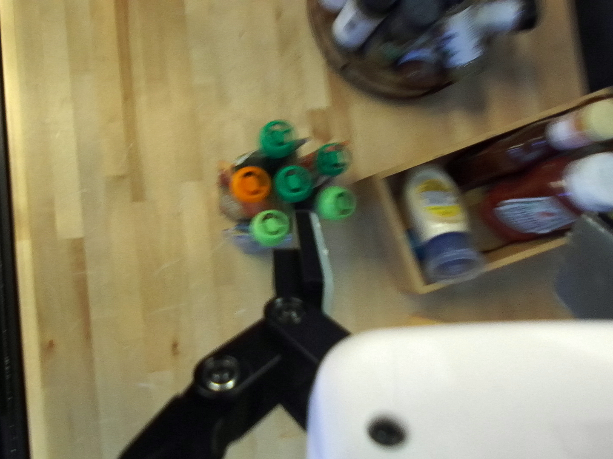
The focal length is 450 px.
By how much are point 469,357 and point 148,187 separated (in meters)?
0.48

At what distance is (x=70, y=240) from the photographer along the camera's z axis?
48.0cm

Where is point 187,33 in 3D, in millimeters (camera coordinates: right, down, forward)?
(-145, -240, 532)

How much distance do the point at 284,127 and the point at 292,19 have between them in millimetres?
248

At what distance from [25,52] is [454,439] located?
1.923ft

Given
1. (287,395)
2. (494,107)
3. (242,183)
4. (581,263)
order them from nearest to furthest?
(287,395), (581,263), (242,183), (494,107)

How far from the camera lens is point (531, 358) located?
78 millimetres

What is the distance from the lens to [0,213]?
459 millimetres

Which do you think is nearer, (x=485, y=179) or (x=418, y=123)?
(x=485, y=179)

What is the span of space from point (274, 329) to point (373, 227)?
0.48 m

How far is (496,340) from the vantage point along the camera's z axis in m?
0.08

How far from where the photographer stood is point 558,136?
0.45m

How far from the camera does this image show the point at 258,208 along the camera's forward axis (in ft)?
1.31

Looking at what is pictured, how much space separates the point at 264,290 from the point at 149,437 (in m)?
0.45

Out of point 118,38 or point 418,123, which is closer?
point 118,38

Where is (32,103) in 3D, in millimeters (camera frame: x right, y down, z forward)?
(-311, -144, 479)

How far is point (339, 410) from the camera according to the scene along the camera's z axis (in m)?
0.07

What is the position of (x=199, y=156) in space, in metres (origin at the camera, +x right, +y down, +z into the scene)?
(-0.128, -0.088, 0.525)

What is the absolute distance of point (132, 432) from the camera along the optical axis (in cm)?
48.6

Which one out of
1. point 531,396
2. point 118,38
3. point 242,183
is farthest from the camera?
point 118,38

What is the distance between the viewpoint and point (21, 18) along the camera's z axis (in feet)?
1.58

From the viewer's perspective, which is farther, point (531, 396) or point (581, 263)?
point (581, 263)

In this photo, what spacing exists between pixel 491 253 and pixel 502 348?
51.8 centimetres
